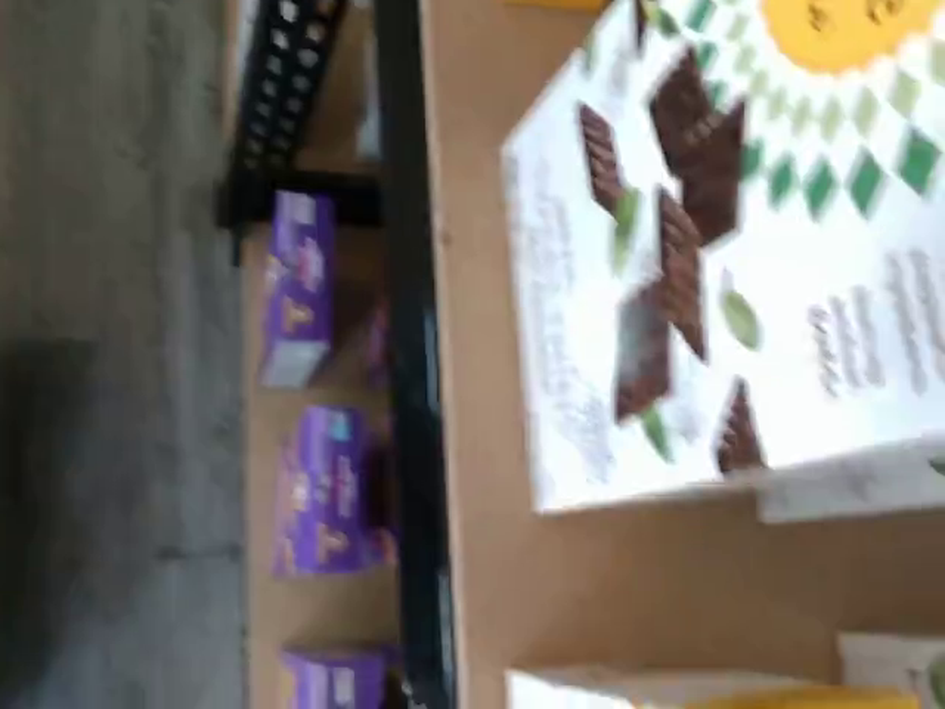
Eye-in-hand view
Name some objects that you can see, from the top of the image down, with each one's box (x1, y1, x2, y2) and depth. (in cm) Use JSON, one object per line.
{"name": "white chocolate box", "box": [502, 0, 945, 511], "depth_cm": 20.8}
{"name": "purple box", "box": [260, 192, 335, 388], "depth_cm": 77.1}
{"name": "purple box", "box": [273, 406, 393, 578], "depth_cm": 73.8}
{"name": "white and yellow box", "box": [839, 634, 945, 709], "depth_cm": 31.0}
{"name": "purple box", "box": [278, 648, 396, 709], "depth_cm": 71.1}

